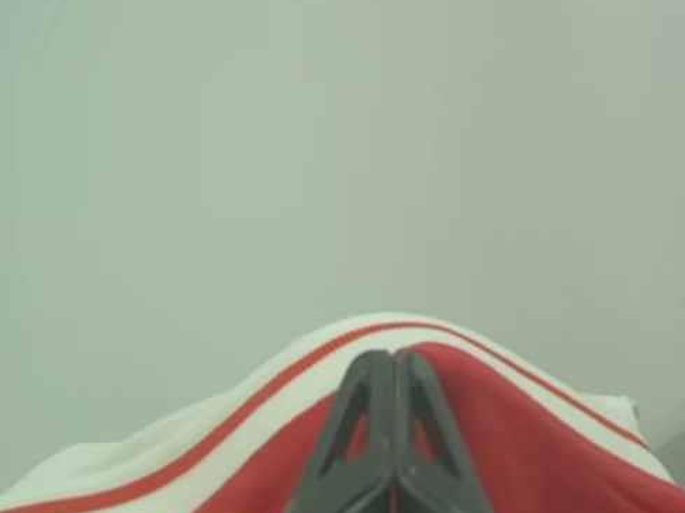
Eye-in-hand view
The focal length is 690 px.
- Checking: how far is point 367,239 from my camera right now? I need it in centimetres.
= 67.5
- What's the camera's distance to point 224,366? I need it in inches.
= 22.8
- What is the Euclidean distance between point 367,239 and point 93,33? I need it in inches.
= 11.5
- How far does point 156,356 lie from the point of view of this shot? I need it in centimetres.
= 55.1
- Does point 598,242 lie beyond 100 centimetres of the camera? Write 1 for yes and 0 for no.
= 0
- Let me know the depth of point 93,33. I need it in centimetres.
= 56.6
